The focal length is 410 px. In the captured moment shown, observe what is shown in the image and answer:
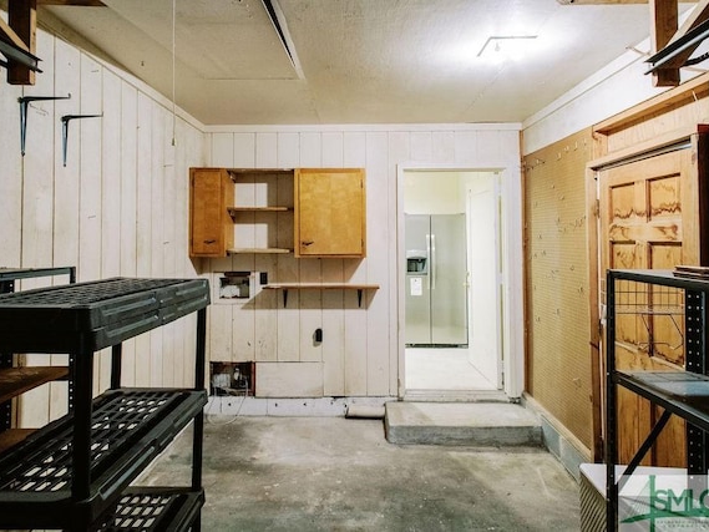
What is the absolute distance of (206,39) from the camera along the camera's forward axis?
6.83 feet

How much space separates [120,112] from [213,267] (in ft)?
5.18

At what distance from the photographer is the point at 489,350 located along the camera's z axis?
4061mm

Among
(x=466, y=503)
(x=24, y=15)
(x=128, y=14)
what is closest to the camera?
(x=24, y=15)

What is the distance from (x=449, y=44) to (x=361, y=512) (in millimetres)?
2648

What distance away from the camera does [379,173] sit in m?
3.68

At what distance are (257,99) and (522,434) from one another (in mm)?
3271

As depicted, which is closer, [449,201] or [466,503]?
[466,503]

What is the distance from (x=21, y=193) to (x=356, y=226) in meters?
2.20

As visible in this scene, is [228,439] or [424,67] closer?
[424,67]

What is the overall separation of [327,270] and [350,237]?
0.46m

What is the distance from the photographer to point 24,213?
5.73ft

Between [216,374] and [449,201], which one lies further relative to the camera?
[449,201]

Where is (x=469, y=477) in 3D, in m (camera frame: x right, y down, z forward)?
(0.76, 1.40, 2.67)

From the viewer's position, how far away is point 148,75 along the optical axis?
257cm

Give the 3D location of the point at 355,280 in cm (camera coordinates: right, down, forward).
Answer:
(1, 14, 370)

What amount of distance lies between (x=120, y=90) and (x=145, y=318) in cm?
203

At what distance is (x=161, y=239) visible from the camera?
295cm

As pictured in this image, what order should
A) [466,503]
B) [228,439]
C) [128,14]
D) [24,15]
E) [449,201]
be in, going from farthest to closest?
[449,201] → [228,439] → [466,503] → [128,14] → [24,15]

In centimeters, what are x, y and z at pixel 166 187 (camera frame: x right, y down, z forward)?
(-141, -59, 303)

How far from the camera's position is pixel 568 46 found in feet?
7.35

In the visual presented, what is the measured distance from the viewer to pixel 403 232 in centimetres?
369

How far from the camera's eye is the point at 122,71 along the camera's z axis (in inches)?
96.5
